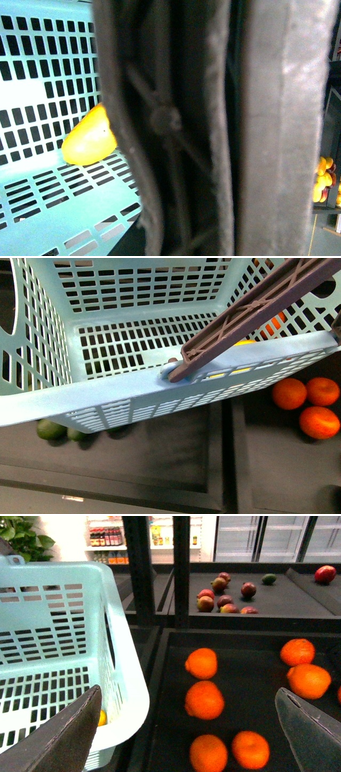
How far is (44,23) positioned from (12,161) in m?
0.172

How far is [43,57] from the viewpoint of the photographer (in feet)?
0.826

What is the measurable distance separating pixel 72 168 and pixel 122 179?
7.7cm

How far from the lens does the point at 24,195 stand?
0.246 meters

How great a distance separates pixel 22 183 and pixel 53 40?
0.180m

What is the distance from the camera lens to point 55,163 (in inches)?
11.65

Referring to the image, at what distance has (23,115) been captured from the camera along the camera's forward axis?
261 millimetres

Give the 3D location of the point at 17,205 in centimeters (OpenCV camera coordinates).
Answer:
(-16.8, 8.5, 23.1)

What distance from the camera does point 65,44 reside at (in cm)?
26.2

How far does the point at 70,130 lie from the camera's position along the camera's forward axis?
297 mm

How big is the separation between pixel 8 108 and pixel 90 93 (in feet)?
0.319

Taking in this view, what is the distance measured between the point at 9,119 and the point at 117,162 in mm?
141

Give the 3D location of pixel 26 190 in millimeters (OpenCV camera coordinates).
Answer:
(-173, 75, 253)

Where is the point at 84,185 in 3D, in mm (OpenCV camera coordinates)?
(-108, 72, 265)

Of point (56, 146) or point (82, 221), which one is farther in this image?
point (56, 146)

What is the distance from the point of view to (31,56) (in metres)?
0.245

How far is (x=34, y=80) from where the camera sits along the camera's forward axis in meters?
0.253

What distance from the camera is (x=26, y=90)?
0.251m

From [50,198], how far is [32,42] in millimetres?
180
